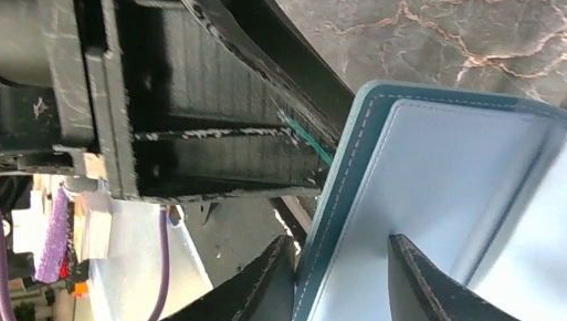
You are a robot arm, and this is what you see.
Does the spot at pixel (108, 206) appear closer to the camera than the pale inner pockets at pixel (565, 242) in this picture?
no
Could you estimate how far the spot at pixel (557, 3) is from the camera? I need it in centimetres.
Roughly 14.7 centimetres from the viewpoint.
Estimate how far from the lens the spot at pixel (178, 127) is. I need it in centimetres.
Somewhere near 15.6 centimetres.
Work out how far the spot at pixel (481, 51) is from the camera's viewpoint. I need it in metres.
Roughly 0.173 metres from the viewpoint.
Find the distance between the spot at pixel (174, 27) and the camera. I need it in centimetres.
It's 14.7 centimetres away.
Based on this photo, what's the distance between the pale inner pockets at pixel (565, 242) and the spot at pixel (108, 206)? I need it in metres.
Straight line: 0.683 metres.
